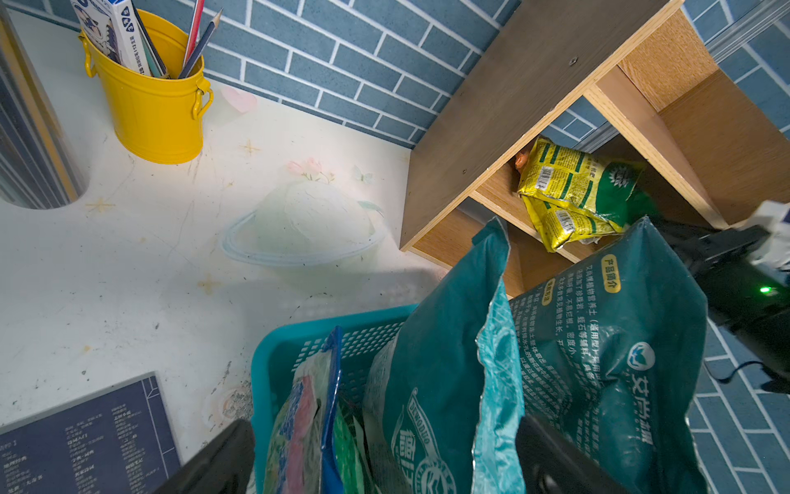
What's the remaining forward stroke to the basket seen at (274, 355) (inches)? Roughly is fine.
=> Around 5 inches forward.
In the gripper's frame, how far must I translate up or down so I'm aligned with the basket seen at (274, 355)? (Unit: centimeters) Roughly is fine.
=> Go 10 centimeters down.
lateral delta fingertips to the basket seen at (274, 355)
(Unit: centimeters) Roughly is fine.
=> Close to 11 centimeters left.
